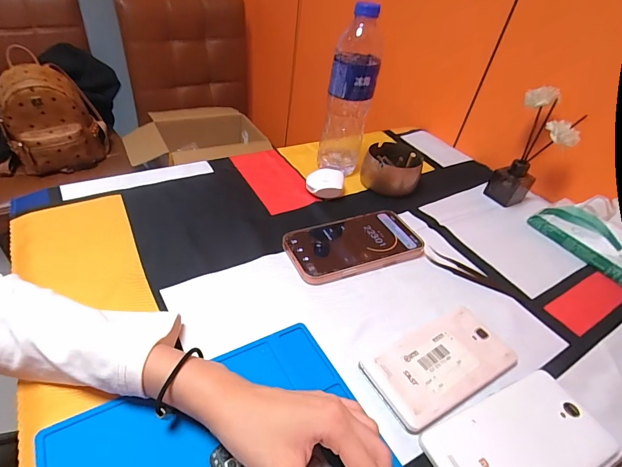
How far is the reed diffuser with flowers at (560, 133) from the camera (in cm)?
53.5
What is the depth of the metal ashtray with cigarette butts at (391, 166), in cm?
56.4
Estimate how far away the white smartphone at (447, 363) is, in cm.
33.2
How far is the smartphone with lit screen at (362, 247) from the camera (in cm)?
44.4
